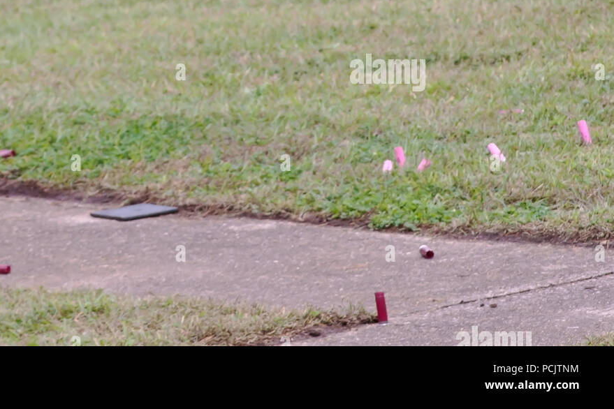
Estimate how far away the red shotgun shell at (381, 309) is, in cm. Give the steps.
Edge pixels: (379, 291), (383, 323)
Actual span ≈ 8.4 cm
Span in pixels = √((383 − 379)² + (323 − 291)²) = 32 px
Focal length ≈ 3360 px
Distance = focal length × actual span ÷ span in pixels = 3360 × 8.4 ÷ 32 = 882.0 cm
